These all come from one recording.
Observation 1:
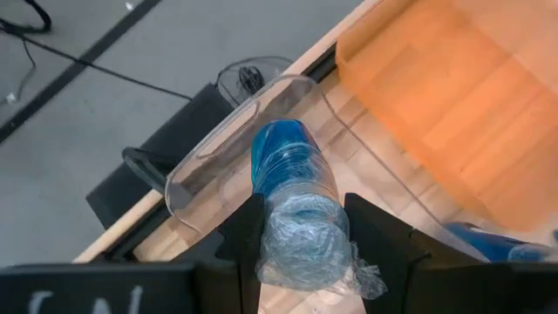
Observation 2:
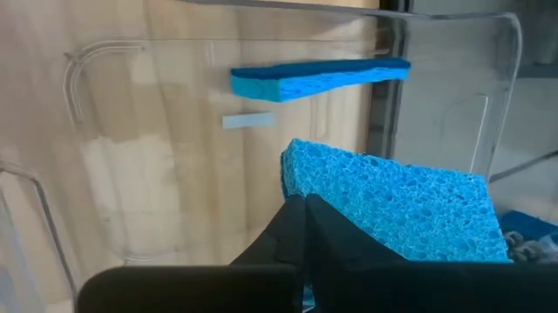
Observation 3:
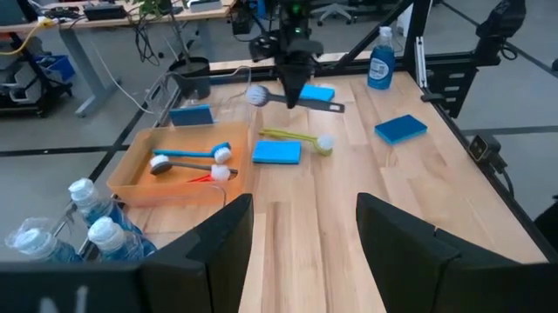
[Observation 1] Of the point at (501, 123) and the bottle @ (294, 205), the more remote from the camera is the point at (501, 123).
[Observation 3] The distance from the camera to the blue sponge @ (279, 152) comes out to 63.1 cm.
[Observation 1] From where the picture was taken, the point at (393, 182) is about 33.1 cm away.
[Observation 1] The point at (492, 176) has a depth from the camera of 32.0 cm.
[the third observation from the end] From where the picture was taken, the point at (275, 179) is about 11.2 cm away.
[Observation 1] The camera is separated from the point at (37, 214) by 126.8 cm.
